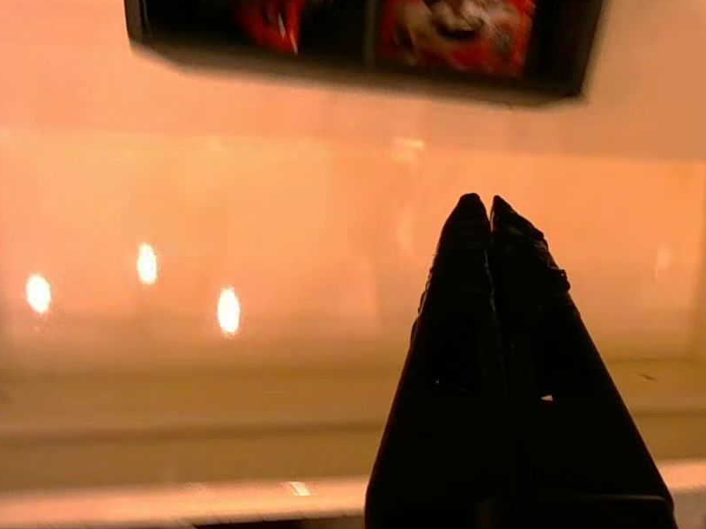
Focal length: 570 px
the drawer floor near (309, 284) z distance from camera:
0.384 m
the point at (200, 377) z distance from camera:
0.410 m
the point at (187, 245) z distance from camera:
0.381 m
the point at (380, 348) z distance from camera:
0.398 m
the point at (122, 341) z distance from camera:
0.402 m
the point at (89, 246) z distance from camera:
0.384 m
